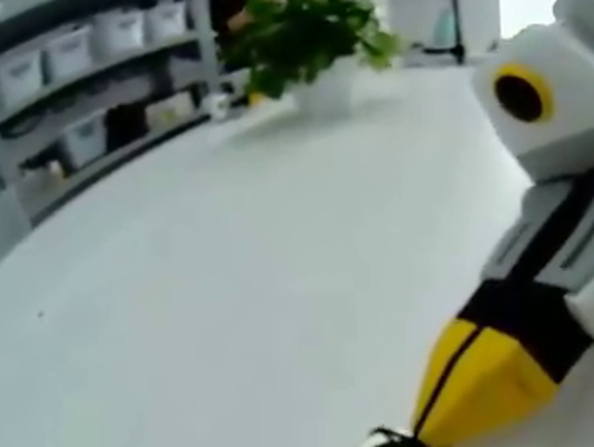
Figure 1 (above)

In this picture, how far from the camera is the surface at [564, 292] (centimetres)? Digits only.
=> 8.4
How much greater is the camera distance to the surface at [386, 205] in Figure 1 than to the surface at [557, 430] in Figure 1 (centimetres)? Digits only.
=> 21.7
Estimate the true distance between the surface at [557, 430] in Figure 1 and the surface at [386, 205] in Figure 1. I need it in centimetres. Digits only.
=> 24.2
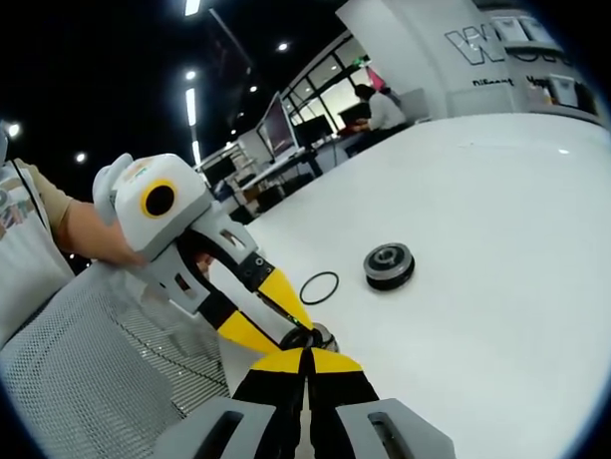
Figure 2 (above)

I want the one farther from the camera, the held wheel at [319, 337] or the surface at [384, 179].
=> surface at [384, 179]
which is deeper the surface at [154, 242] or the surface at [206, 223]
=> surface at [206, 223]
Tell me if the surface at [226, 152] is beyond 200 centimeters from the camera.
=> yes
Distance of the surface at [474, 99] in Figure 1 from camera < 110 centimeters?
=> yes
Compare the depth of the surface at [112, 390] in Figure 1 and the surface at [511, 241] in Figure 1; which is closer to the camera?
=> surface at [511, 241] in Figure 1
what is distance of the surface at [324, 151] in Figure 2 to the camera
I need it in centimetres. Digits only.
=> 212.4
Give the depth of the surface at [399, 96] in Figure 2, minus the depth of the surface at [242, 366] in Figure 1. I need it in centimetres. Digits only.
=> 168.8
